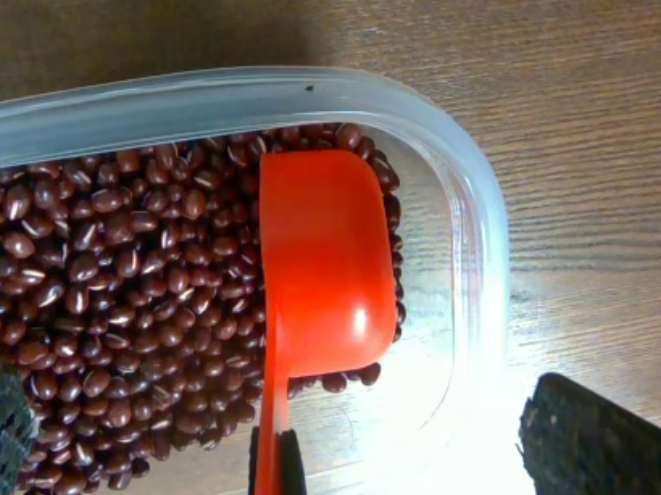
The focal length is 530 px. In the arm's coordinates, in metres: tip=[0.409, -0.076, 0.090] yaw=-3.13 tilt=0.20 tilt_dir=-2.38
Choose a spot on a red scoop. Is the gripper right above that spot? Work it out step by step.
Red scoop: pixel (326, 270)
Spot straight below the gripper: (255, 275)
Gap right in the image ~ 0.015 m
Gap up in the image ~ 0.010 m
Image right, in the arm's axes = (cos(yaw), sin(yaw)) = (cos(-3.13), sin(-3.13)) = (-1.000, -0.012)
Image up, in the arm's axes = (-sin(yaw), cos(yaw)) = (0.012, -1.000)
Move = gap right * image right + gap up * image up = 0.015 * (-1.000, -0.012) + 0.010 * (0.012, -1.000) = (-0.015, -0.010) m
Goal = tip + move = (0.409, -0.076) + (-0.015, -0.010) = (0.394, -0.086) m
Distance to move = sqrt((-0.015)**2 + (-0.010)**2) = 0.018 m
Lined up (within 0.02 m)? 0.018 < 0.02, so yes
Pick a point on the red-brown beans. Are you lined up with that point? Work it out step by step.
Red-brown beans: pixel (94, 302)
Spot straight below the gripper: (255, 275)
Gap right in the image ~ -0.042 m
Gap up in the image ~ -0.003 m
Image right, in the arm's axes = (cos(yaw), sin(yaw)) = (cos(-3.13), sin(-3.13)) = (-1.000, -0.012)
Image up, in the arm's axes = (-sin(yaw), cos(yaw)) = (0.012, -1.000)
Move = gap right * image right + gap up * image up = -0.042 * (-1.000, -0.012) + (-0.003) * (0.012, -1.000) = (0.042, 0.004) m
Goal = tip + move = (0.409, -0.076) + (0.042, 0.004) = (0.451, -0.072) m
Distance to move = sqrt(0.042**2 + 0.004**2) = 0.042 m
Lined up (within 0.02 m)? 0.042 >= 0.02, so no
